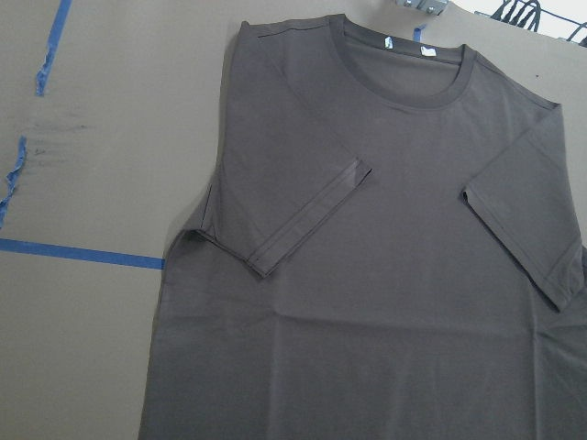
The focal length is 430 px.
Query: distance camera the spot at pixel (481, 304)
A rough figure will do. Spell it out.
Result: forty-five centimetres
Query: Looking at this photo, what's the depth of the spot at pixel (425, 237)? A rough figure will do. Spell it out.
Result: forty-six centimetres
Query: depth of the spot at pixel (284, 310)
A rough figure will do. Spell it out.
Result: forty centimetres
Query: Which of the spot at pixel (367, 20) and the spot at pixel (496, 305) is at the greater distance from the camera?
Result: the spot at pixel (367, 20)
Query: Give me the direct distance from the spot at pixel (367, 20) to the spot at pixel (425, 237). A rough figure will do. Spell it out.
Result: twenty-eight centimetres
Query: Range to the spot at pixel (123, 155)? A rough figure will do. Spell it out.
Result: forty centimetres
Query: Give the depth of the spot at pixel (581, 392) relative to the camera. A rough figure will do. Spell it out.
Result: forty-five centimetres
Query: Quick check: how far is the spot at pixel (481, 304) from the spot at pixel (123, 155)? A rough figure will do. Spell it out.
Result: thirty-nine centimetres
